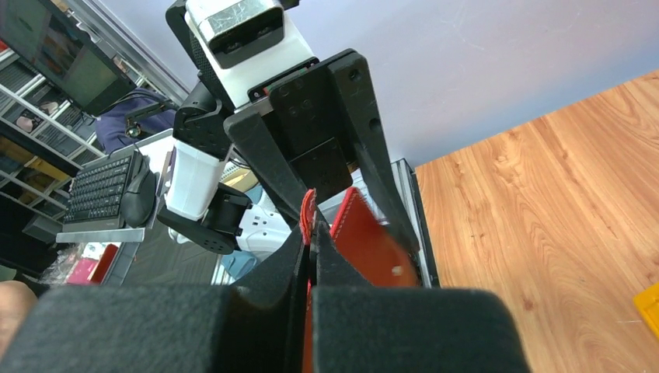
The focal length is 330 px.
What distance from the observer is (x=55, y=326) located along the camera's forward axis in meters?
0.031

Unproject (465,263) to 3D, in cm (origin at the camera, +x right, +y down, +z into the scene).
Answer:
(22.9, 13.1, 55.1)

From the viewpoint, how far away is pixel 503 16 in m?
0.553

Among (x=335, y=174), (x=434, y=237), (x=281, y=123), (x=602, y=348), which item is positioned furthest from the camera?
(x=434, y=237)

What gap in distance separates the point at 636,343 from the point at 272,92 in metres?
0.491

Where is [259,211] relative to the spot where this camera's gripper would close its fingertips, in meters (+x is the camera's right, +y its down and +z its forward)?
(-0.099, 0.023, 0.375)

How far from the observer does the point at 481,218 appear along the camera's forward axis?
0.584 metres

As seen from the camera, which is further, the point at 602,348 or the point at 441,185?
the point at 441,185

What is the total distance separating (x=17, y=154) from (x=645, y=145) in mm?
5139

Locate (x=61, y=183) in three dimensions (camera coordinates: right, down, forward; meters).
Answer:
(-3.239, -0.019, 4.048)

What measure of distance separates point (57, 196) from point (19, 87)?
1.307 m

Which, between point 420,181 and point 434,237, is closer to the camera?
point 434,237

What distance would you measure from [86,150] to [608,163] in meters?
4.558

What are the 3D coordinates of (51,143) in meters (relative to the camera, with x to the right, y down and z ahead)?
(-3.066, -0.459, 3.690)

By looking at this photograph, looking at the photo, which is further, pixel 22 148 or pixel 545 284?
pixel 22 148

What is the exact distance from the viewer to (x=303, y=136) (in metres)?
0.213

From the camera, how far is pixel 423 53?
60.2 centimetres

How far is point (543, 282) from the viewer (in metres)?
0.469

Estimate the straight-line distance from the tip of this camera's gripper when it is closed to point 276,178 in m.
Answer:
0.060

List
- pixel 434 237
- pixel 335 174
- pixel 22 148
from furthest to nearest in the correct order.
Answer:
pixel 22 148 → pixel 434 237 → pixel 335 174

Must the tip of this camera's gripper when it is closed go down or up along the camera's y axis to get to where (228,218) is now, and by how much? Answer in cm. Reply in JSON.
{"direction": "down", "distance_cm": 3.2}

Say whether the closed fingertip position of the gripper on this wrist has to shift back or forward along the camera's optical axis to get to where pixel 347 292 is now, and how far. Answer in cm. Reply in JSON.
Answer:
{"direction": "back", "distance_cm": 11.5}

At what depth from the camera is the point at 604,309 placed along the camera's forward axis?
16.32 inches

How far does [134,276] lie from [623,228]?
137.60 inches

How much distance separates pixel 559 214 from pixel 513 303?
0.160m

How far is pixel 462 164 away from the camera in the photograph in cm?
67.8

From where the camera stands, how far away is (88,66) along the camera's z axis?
1.659 ft
